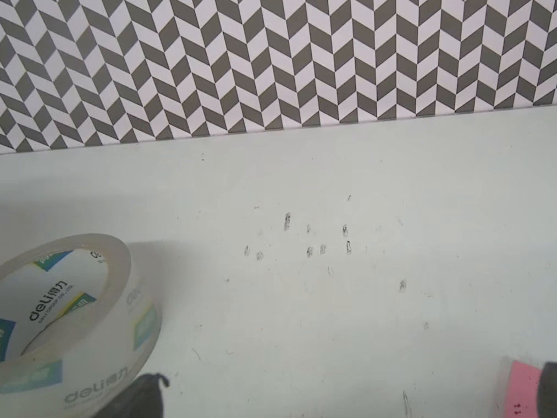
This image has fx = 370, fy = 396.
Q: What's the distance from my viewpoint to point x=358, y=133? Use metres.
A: about 0.423 m
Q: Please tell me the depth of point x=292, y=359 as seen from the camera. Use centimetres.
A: about 23.0 cm
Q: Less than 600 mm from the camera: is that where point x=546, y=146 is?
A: yes
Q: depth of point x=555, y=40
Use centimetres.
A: about 37.9 cm
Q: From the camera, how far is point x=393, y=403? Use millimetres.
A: about 201 mm
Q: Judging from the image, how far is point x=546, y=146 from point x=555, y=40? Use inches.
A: about 5.1 in
